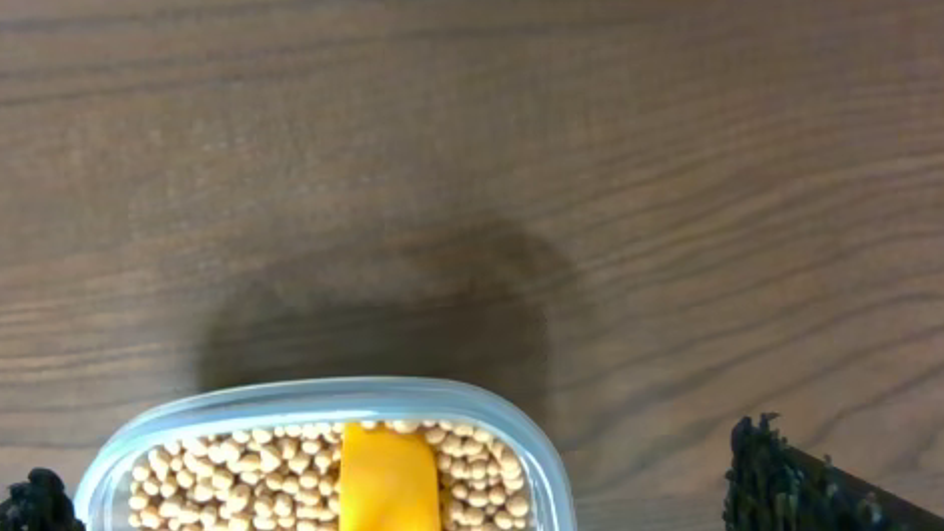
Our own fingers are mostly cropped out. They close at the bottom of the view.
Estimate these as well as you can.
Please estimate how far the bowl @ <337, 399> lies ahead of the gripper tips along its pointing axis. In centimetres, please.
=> 10.1 cm or so.
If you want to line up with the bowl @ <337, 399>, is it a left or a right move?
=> Left, as far as I can tell.
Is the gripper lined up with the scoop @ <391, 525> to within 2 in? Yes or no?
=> no
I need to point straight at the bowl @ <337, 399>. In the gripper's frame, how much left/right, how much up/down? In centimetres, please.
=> The alignment correction needed for the bowl @ <337, 399> in the gripper's own frame is 1.4 cm left and 5.0 cm down.
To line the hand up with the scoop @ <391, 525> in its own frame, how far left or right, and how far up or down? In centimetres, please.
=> It's 0.4 cm right and 8.6 cm down in the gripper's frame.
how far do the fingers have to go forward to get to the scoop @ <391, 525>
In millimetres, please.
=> Something like 83 mm.
